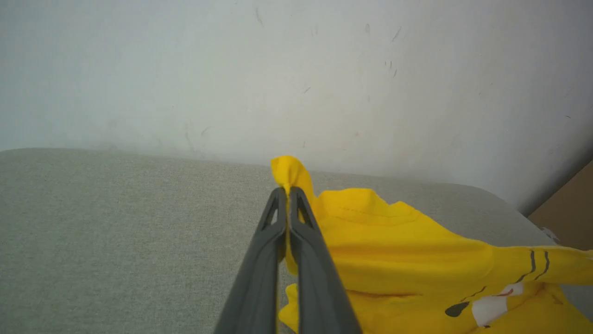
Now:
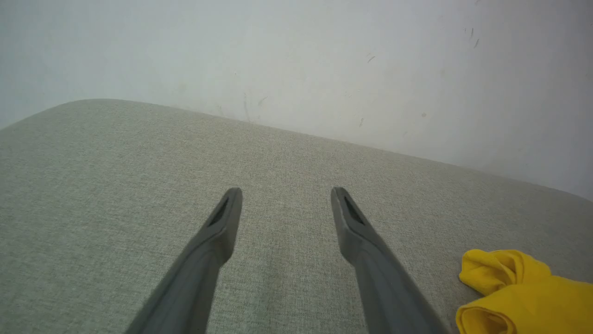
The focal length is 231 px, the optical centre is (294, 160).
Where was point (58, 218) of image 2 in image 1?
[11, 332]
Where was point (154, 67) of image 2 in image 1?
[74, 103]
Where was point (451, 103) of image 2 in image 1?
[378, 123]
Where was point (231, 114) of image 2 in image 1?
[172, 145]
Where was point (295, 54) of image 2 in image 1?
[236, 86]
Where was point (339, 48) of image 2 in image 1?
[278, 80]
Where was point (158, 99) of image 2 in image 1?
[83, 135]
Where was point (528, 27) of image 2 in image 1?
[436, 59]
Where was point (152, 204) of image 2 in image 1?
[109, 294]
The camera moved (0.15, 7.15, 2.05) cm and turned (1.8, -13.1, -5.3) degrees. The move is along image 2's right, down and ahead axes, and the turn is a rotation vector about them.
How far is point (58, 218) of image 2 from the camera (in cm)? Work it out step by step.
Same point in image 1: (11, 332)
Lens distortion: too large to triangulate
Depth ≈ 17.5 cm
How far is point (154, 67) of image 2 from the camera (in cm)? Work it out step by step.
Same point in image 1: (74, 103)
Lens distortion: too large to triangulate
Depth ≈ 48.5 cm
